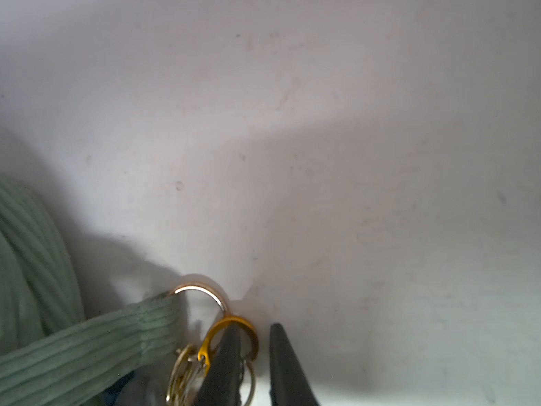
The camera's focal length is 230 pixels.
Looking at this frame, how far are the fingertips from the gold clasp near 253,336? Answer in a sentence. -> From the end effector fingertips to the gold clasp near 253,336 it is 0.5 centimetres.
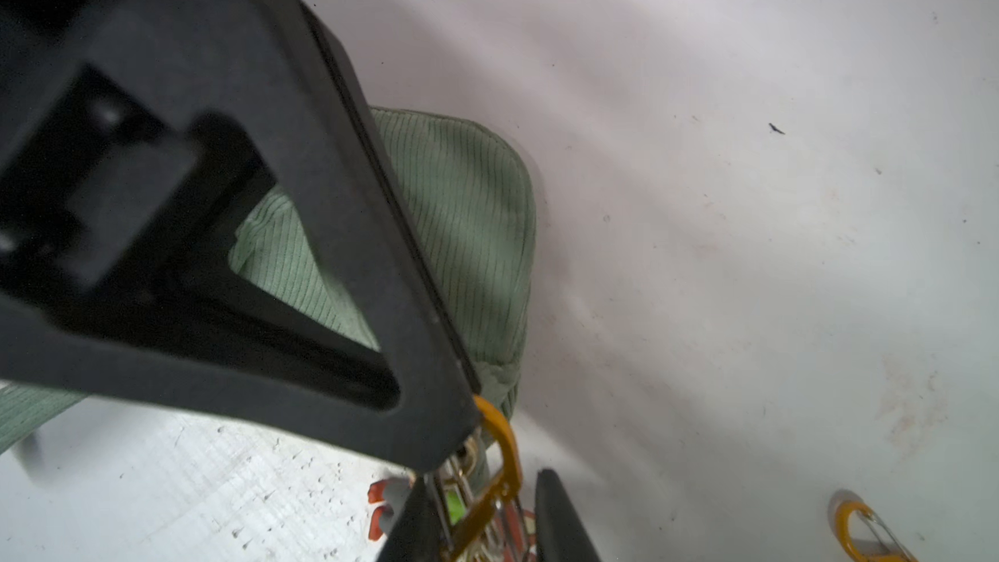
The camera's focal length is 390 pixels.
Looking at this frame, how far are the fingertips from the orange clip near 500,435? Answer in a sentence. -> From the end effector fingertips to the orange clip near 500,435 it is 2.3 centimetres.
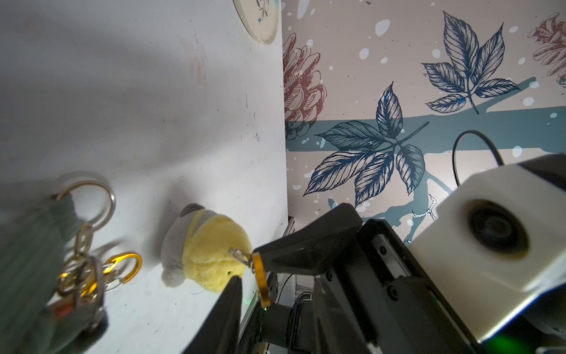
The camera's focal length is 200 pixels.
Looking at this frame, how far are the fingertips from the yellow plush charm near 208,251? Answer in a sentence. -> From the end effector fingertips to the yellow plush charm near 208,251 it is 6.9 centimetres.
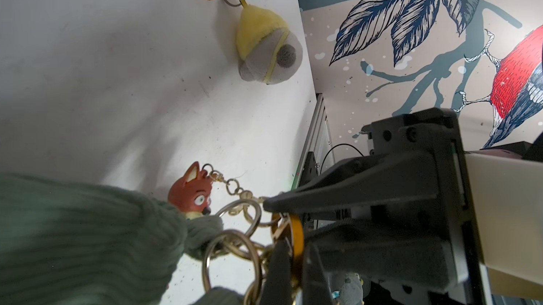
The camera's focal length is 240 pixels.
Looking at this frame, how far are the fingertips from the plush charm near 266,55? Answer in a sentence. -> From the end effector fingertips to the plush charm near 266,55 it is 18.9 centimetres.
